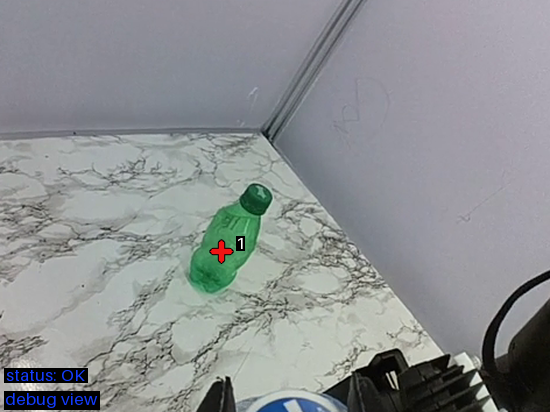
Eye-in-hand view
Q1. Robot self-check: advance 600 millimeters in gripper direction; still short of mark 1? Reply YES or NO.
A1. NO

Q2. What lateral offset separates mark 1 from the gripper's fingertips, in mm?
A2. 80 millimeters to the left

